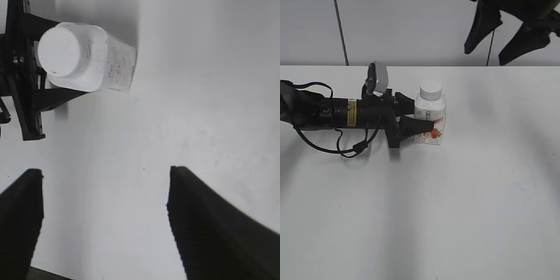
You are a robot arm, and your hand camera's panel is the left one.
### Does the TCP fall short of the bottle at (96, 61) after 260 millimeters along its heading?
no

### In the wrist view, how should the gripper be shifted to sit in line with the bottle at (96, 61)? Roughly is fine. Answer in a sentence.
Pointing the fingers straight at the bottle at (96, 61) calls for a shift of 5 millimeters left and 25 millimeters up.

